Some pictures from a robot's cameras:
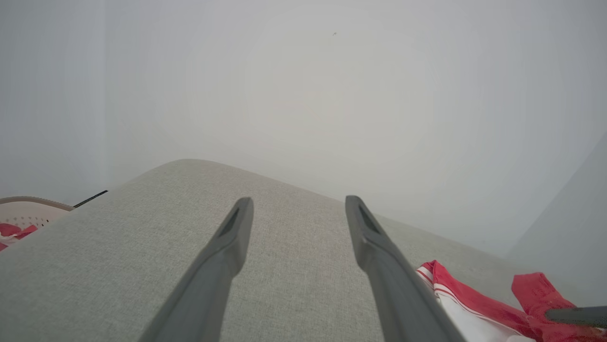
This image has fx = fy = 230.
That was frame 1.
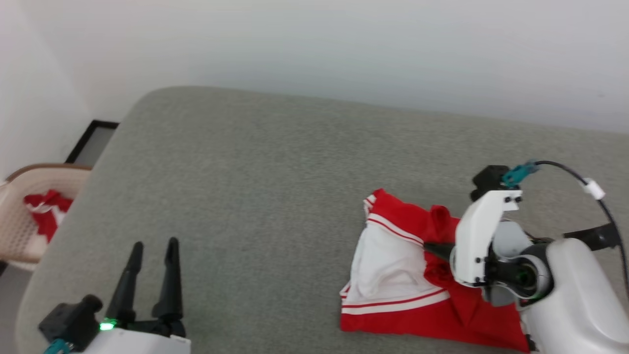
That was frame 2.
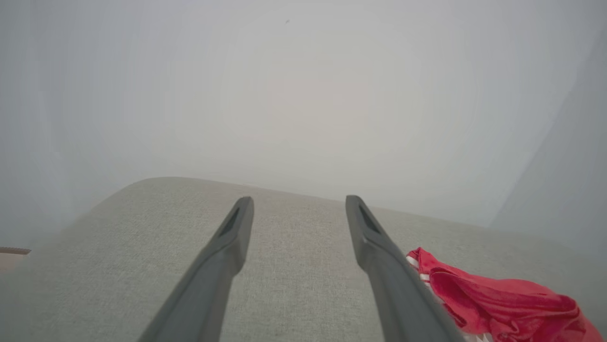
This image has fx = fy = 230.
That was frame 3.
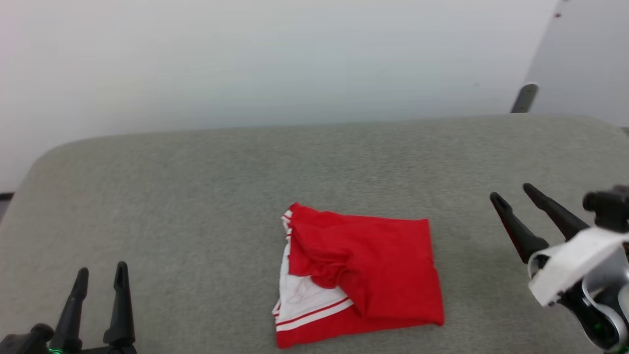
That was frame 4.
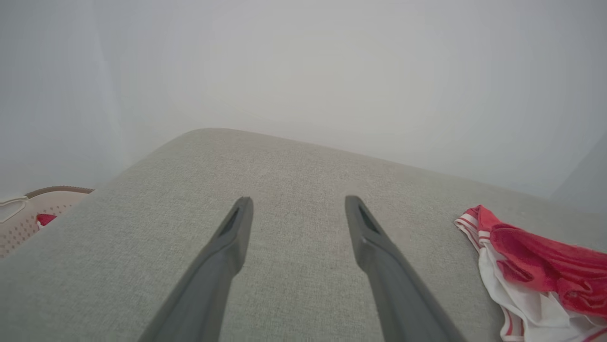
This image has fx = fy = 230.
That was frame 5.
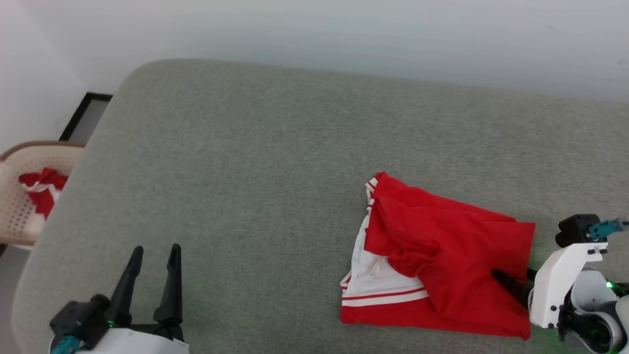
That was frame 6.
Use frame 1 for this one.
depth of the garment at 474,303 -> It's about 30.1 centimeters away.
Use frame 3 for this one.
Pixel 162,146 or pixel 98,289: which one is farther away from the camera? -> Pixel 162,146 is further.
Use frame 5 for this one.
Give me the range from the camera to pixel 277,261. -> Around 22.9 centimeters.
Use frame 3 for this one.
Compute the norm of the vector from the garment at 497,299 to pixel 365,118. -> Somewhere around 44.0 centimeters.
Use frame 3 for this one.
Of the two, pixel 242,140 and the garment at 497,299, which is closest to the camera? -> The garment at 497,299, by the look of it.
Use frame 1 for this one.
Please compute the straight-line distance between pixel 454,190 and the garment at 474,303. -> 41.4 centimeters
